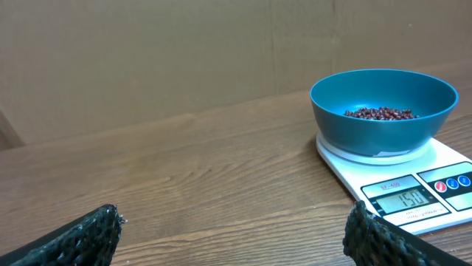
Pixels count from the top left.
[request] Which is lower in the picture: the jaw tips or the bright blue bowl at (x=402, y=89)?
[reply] the jaw tips
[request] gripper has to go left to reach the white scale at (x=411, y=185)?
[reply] no
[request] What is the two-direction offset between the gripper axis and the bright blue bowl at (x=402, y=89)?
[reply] right: 24.9 centimetres and down: 2.6 centimetres
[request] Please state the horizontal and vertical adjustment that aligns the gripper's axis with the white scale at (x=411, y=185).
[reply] right: 20.4 centimetres and down: 10.4 centimetres
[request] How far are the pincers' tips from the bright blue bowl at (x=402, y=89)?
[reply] 37.5 centimetres
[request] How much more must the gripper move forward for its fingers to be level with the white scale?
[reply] 15.1 centimetres
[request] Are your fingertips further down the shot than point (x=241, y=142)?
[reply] yes
